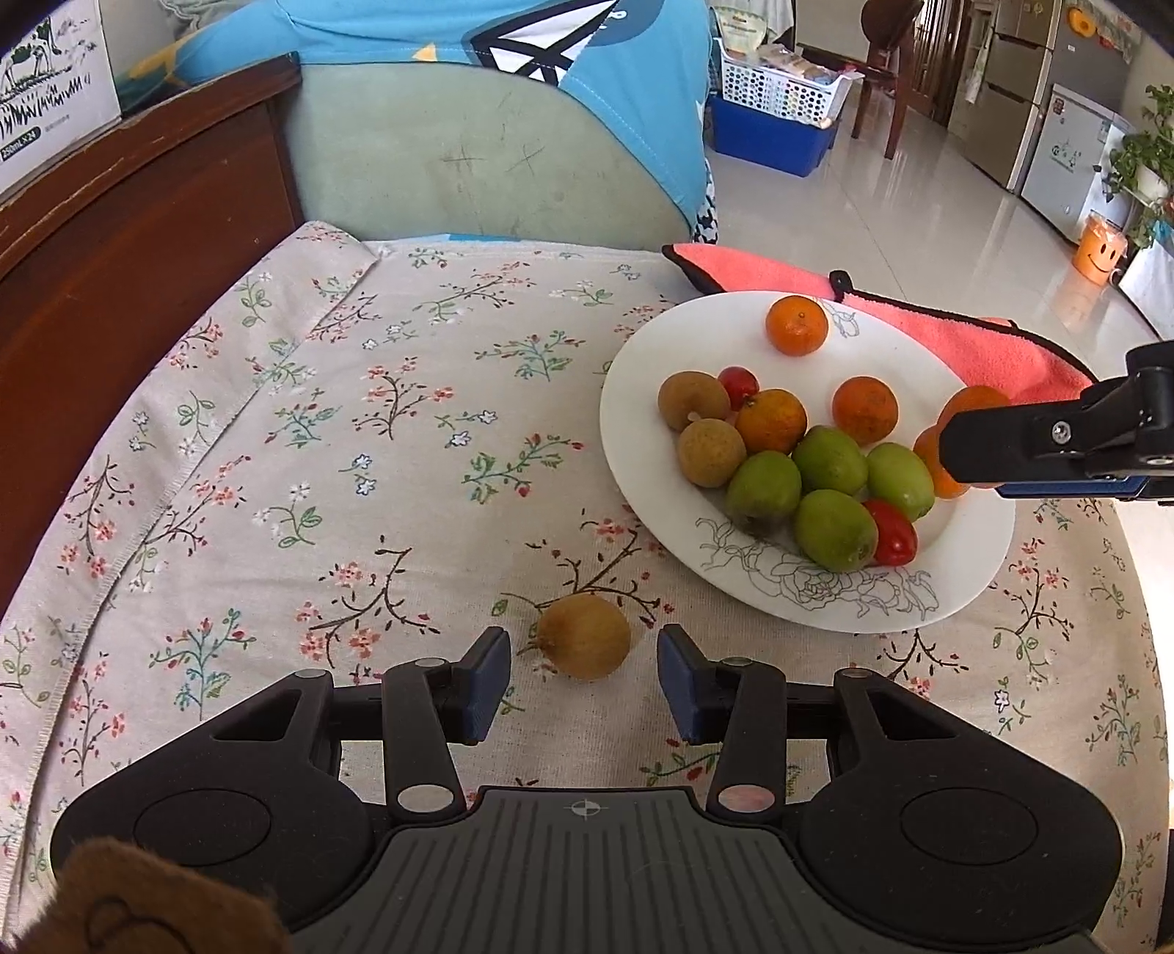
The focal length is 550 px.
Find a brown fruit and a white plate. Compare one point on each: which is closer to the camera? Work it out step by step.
Brown fruit: at (585, 634), depth ≈ 16.2 cm
White plate: at (715, 332), depth ≈ 27.2 cm
Depths: 16.2 < 27.2
Answer: brown fruit
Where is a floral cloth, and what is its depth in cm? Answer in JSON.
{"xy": [360, 468], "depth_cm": 23.0}
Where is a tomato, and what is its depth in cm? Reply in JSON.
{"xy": [899, 538], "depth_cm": 18.3}
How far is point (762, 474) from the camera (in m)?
0.195
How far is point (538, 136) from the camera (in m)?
0.311
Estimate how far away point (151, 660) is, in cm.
17.0
